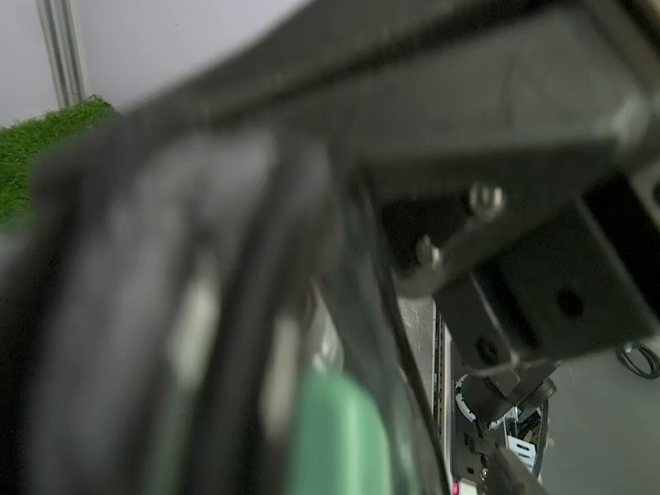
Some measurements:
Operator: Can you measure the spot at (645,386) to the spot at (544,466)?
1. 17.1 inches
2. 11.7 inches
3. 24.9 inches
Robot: 2
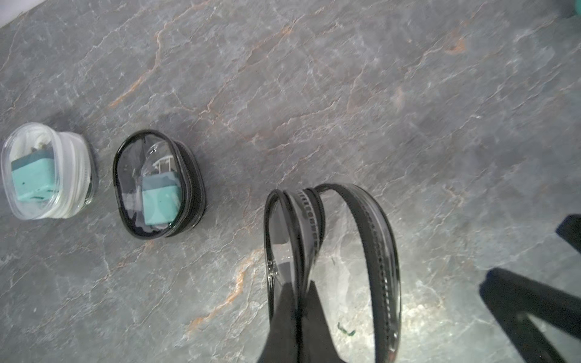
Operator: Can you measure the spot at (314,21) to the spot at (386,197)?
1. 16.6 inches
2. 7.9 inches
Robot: 2
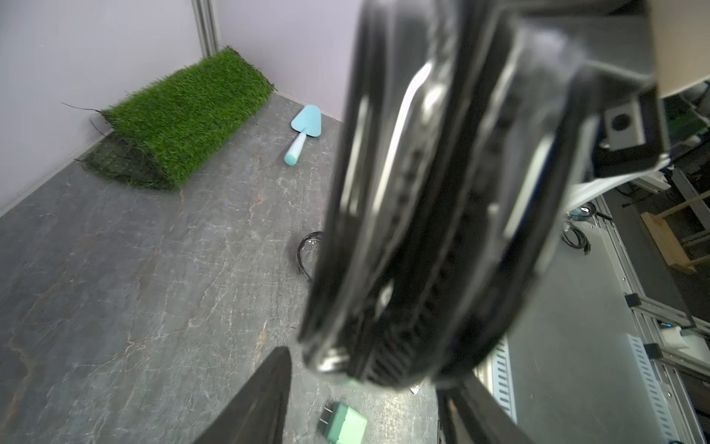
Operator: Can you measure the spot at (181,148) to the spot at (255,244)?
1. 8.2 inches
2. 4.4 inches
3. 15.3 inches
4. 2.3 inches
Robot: 1
